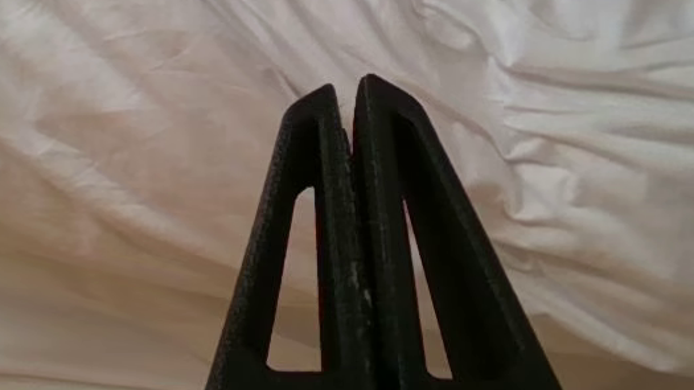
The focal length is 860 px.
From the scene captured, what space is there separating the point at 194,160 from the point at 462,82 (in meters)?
0.130

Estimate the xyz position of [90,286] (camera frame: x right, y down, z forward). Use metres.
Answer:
(-0.151, 0.053, 0.498)

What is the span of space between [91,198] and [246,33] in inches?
4.28

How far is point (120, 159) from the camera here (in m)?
0.399

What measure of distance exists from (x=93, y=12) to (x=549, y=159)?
8.62 inches

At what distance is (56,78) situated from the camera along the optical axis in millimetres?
396

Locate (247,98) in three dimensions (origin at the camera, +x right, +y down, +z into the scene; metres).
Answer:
(-0.046, -0.043, 0.384)

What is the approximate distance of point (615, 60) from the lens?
1.304 feet

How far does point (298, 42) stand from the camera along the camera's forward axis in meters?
0.402

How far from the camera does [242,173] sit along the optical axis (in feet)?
1.280

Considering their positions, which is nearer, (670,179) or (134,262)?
(670,179)

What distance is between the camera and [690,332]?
40.4 cm

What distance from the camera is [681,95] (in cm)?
39.0

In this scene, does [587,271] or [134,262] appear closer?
[587,271]

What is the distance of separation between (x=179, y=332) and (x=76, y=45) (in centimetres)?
21.1

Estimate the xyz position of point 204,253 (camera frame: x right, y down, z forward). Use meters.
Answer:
(-0.070, 0.028, 0.413)

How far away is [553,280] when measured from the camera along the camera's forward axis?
408 mm

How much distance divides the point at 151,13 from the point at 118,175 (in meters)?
0.077

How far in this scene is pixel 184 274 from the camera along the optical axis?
0.437 m

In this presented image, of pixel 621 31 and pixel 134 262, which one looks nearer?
pixel 621 31

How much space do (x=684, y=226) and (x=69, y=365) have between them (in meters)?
0.375
